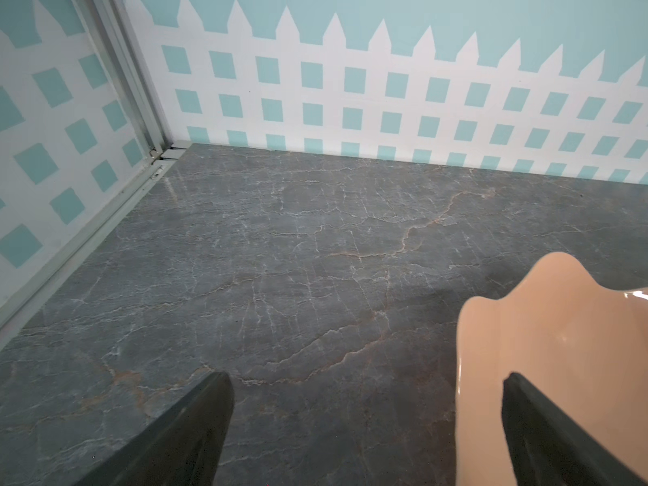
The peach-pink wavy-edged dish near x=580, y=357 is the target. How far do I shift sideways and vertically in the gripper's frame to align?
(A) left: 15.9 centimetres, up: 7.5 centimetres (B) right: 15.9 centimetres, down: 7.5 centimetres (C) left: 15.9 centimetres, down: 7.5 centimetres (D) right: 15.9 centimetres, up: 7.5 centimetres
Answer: B
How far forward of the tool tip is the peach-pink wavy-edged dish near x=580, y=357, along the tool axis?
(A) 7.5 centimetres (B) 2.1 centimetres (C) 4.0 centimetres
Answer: A
